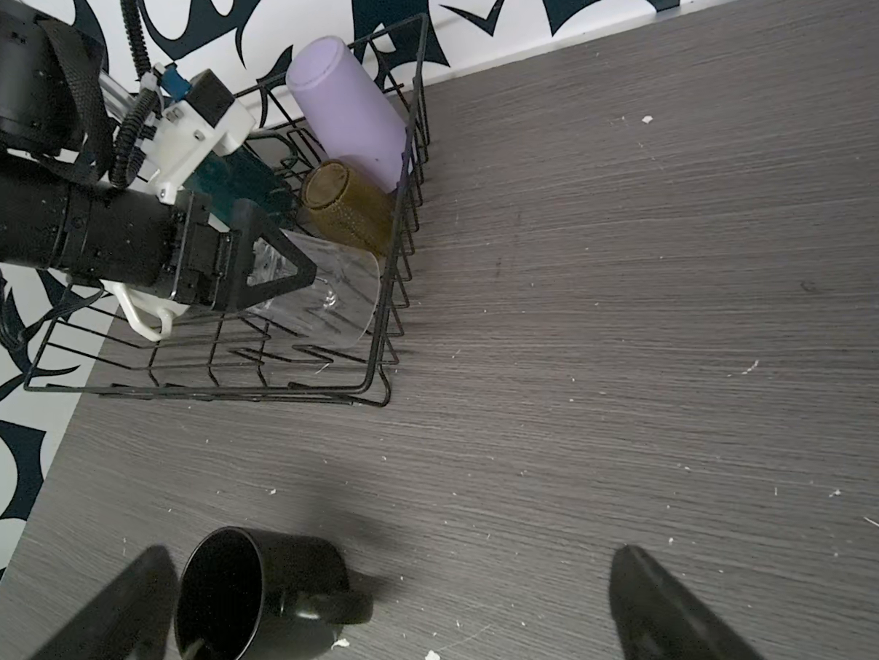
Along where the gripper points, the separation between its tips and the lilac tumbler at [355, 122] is 38.9 cm.
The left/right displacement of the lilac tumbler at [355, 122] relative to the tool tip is 4.8 cm to the left.
